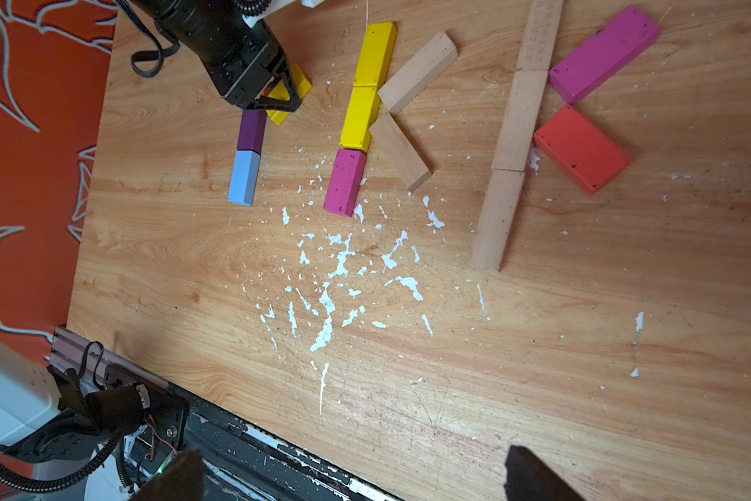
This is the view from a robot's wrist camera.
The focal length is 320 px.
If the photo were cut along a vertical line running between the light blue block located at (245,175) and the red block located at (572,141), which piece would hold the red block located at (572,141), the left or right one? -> right
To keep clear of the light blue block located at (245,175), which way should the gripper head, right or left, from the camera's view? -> right
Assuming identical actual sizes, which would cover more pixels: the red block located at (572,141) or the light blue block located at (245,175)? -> the red block
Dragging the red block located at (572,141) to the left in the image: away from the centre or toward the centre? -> toward the centre
